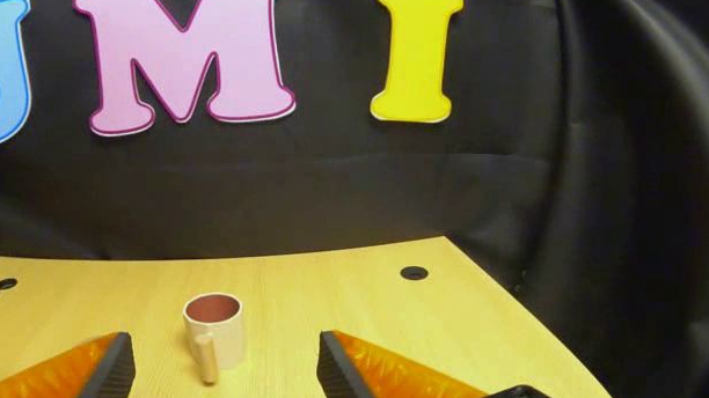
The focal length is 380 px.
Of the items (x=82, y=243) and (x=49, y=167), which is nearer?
(x=49, y=167)

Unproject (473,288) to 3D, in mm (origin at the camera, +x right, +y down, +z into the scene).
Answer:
(228, 181, 643)

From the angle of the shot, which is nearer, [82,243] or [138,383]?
[138,383]

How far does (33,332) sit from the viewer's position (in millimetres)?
395

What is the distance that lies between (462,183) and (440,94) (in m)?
0.226

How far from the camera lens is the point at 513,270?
92.7 centimetres

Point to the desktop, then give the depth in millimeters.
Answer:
[313,290], 638 millimeters

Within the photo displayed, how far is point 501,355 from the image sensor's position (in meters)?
0.461

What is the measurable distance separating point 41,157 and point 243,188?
0.395 meters

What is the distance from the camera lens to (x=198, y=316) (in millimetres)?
439

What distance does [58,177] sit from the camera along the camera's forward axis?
0.525 metres

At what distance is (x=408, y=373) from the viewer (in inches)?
4.62

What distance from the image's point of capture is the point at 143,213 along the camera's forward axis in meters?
0.624

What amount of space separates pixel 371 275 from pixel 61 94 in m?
0.669

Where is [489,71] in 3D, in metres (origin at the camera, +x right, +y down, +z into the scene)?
(0.301, -0.280, 0.700)

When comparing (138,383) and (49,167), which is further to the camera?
(49,167)

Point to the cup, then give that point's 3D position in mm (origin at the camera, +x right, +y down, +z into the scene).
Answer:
(213, 332), at (-152, 182, 390)

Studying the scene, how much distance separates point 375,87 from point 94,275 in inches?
27.54

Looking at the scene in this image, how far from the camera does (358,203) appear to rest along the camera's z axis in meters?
0.750
